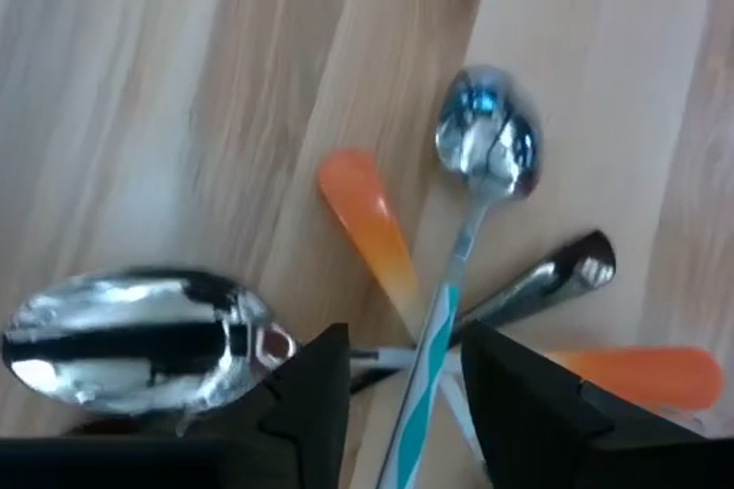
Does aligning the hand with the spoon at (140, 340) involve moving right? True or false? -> False
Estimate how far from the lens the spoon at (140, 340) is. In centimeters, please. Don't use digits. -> Twelve centimetres
